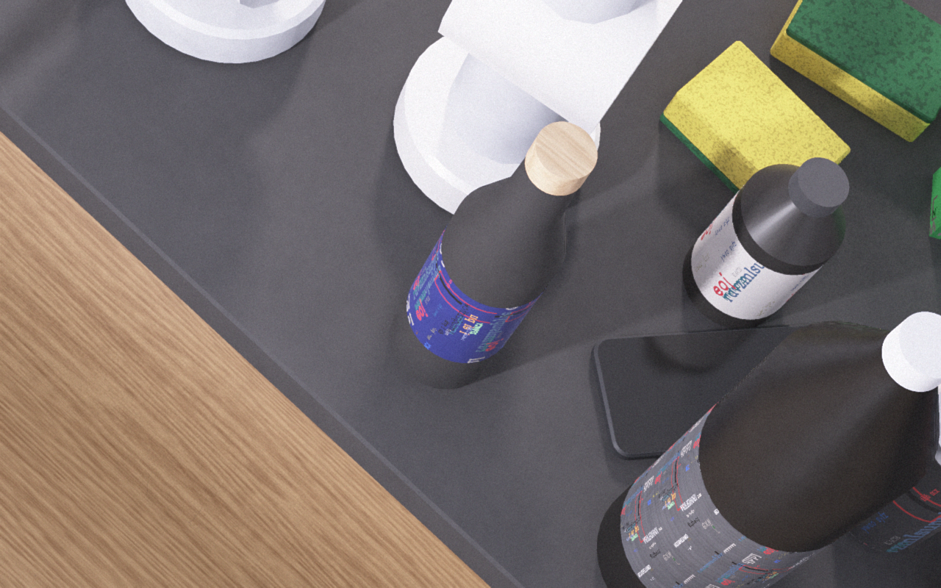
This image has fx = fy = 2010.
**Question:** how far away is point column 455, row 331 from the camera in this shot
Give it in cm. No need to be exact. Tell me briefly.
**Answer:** That's 105 cm.

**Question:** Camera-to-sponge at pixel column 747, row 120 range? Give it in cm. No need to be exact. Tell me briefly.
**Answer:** 121 cm or so.

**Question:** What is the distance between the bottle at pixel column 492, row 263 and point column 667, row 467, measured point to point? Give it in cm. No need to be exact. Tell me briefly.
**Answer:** It's about 14 cm.

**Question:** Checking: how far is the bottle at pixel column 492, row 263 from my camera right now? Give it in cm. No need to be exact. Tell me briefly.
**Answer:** About 99 cm from the camera.

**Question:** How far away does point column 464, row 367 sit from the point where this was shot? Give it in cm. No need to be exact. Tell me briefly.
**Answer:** Depth: 109 cm.

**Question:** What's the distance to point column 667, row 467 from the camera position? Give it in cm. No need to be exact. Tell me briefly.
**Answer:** 102 cm or so.

